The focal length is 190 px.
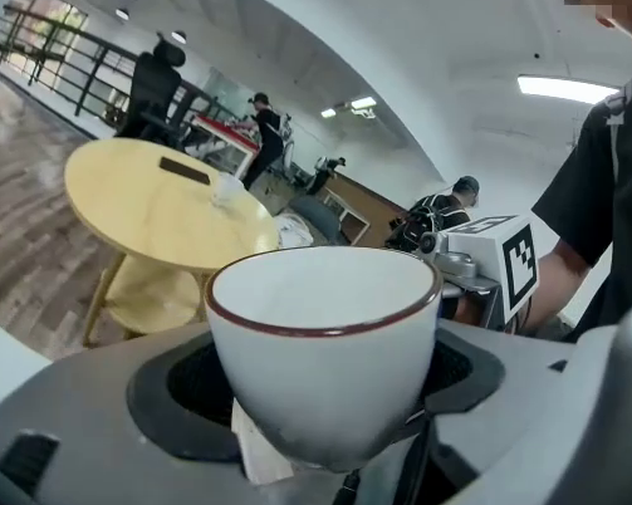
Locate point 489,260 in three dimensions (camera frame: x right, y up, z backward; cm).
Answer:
(12.0, -0.9, -10.3)

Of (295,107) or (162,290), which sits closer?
(162,290)

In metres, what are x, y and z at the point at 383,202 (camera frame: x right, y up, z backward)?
(1.357, 0.976, -3.543)

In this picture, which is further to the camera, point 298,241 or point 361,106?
point 361,106

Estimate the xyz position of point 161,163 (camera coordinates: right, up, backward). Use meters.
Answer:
(-0.458, 0.243, -0.432)

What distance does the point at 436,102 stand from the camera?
1.835m

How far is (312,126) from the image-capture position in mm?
4046

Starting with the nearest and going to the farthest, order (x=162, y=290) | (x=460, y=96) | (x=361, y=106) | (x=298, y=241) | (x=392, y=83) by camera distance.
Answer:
(x=162, y=290)
(x=298, y=241)
(x=392, y=83)
(x=460, y=96)
(x=361, y=106)

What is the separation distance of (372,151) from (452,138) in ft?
6.444

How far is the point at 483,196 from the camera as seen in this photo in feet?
7.080

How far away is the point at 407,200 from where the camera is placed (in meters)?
3.170

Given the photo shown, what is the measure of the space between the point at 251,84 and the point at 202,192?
4.588 m

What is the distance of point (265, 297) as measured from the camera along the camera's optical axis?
0.075 meters

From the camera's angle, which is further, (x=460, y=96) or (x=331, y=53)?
(x=460, y=96)

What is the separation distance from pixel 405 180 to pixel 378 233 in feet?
3.831

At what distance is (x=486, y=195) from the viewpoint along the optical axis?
2.121m

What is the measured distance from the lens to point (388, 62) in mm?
1448

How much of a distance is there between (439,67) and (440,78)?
0.163 m

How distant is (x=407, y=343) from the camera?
6.0 centimetres

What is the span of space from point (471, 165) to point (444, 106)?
1.078 meters

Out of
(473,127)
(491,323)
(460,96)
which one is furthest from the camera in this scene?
(473,127)

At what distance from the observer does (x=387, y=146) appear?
3.634m

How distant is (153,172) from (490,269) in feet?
2.135
